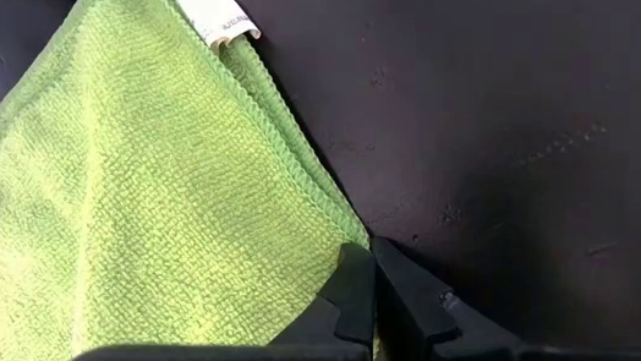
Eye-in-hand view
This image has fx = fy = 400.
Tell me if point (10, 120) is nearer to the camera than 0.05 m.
no

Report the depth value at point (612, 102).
0.081 m

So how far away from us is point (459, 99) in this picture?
0.090 m

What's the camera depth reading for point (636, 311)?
0.080 m

